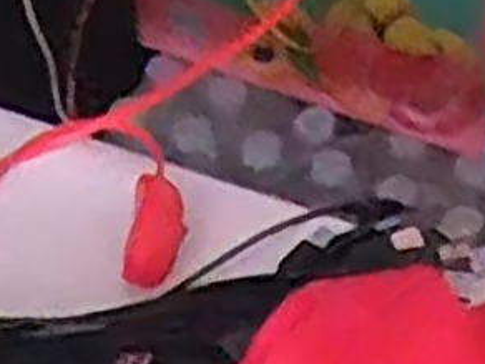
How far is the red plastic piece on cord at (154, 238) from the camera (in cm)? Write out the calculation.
Edges: (162, 172), (139, 290)
Actual span ≈ 5.0 cm
Span in pixels = √((162 - 139)² + (290 - 172)²) = 120 px
Focal length ≈ 1230 px
Depth = focal length × actual span / span in pixels = 1230 × 5.0 / 120 = 51.2 cm
